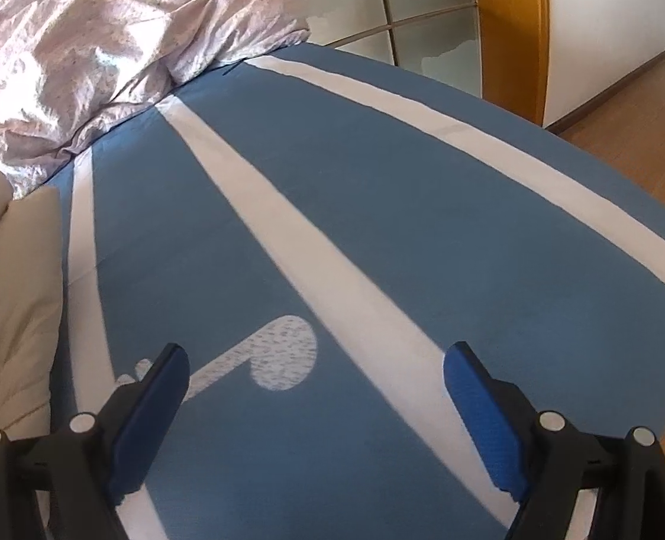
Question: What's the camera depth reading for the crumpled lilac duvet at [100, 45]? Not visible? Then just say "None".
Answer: About 313 millimeters

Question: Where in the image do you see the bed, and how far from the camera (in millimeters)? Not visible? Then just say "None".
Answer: [438, 235], 168 millimeters

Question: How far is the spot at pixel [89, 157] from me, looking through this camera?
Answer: About 352 millimeters

